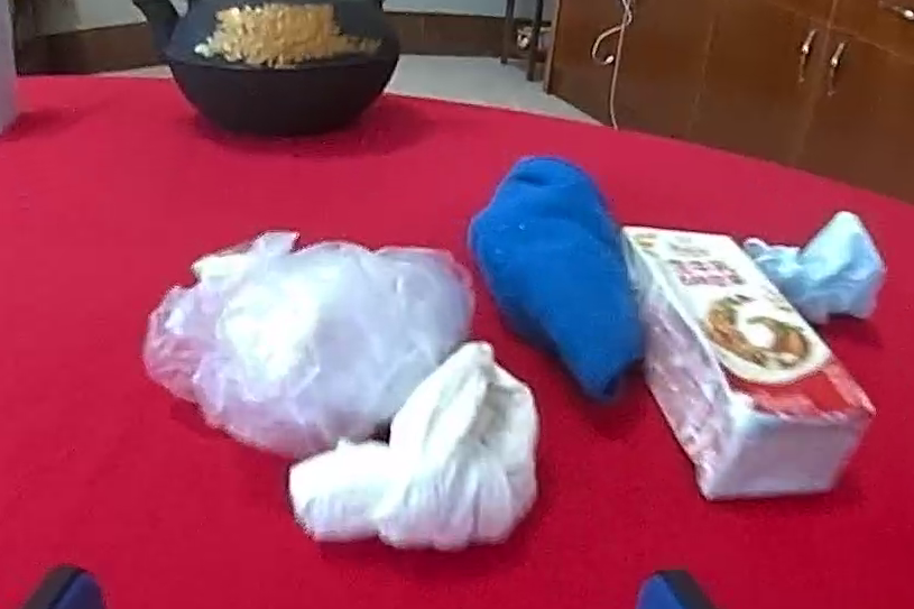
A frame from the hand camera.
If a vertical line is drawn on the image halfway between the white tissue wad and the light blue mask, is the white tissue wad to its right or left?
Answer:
Left
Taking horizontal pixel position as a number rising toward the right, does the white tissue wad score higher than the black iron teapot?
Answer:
Yes
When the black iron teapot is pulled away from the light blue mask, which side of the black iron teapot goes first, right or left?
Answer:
Left
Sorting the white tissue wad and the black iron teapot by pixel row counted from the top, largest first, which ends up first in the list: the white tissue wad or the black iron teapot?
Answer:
The white tissue wad
